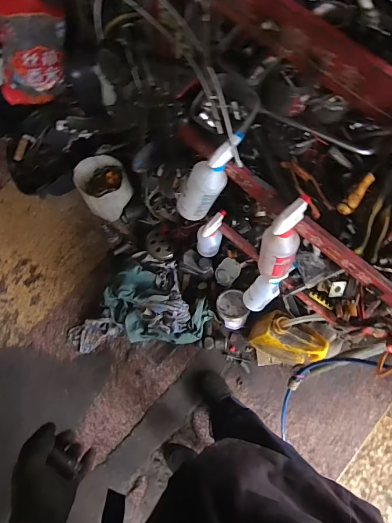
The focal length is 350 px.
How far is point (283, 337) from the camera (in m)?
1.126
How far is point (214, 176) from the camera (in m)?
0.678
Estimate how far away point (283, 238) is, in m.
0.683
